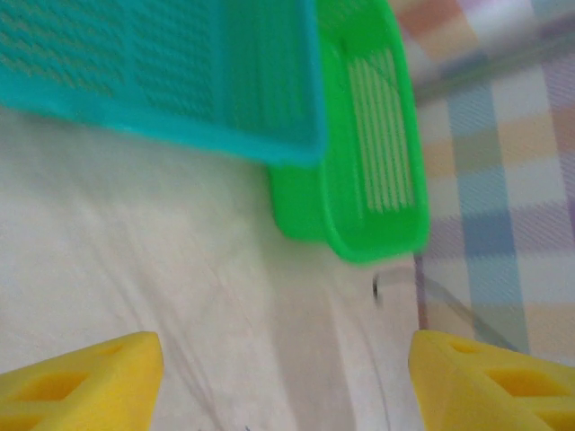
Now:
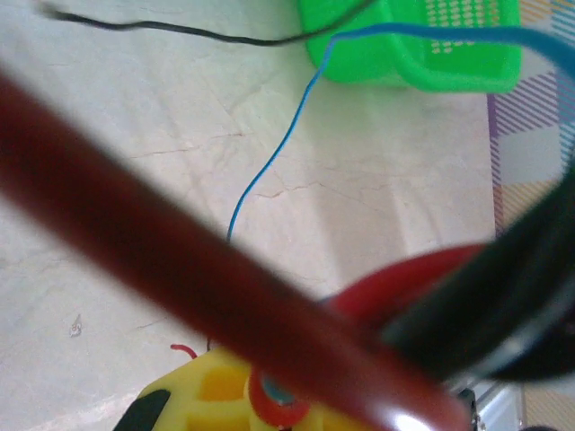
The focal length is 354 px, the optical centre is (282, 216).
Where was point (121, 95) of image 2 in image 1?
[139, 267]
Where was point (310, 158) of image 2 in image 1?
[271, 301]
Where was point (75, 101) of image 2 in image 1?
[107, 275]
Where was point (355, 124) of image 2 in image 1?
[307, 269]
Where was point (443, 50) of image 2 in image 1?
[376, 209]
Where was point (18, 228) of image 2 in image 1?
hidden
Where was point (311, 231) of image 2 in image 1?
[268, 361]
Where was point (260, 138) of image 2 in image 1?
[235, 289]
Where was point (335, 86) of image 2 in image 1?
[293, 241]
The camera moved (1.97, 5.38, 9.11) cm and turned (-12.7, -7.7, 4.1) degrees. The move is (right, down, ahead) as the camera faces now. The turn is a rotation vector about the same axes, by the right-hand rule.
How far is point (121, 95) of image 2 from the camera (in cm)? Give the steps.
In image 1: (139, 267)
Lens distortion: small
With the camera's turn undone = (139, 267) rotated by (12.7, 7.7, -4.1) degrees = (194, 196)
Disparity in y = 196 - 95 = 101 px
Pixels from centre = 196 - 216 = -20 px
Depth = (focal length * move down - pixels from centre * move ahead) / disparity = (354 * 5.38 - (-20) * 9.11) / 101 = (1904.52 - (-182.2)) / 101 = 2086.72 / 101 = 20.7 cm
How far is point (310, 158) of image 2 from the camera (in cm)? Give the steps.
In image 1: (271, 301)
Lens distortion: small
With the camera's turn undone = (271, 301) rotated by (12.7, 7.7, -4.1) degrees = (322, 220)
Disparity in y = 220 - 158 = 62 px
Pixels from centre = 220 - 216 = 4 px
Depth = (focal length * move down - pixels from centre * move ahead) / disparity = (354 * 5.38 - 4 * 9.11) / 62 = (1904.52 - 36.44) / 62 = 1868.08 / 62 = 30.1 cm
